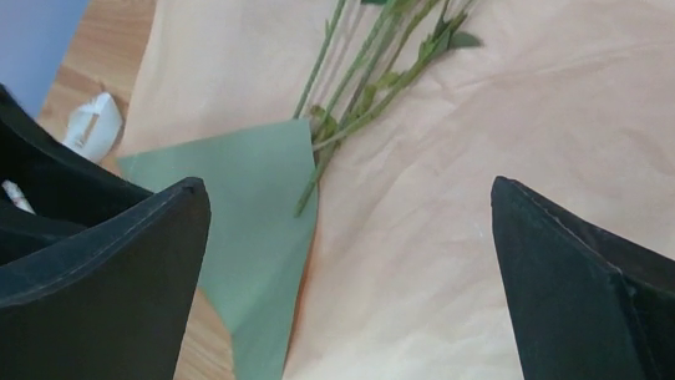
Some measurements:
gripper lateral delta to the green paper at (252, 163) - 8 centimeters to the left
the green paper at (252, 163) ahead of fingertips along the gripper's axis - 19 centimeters
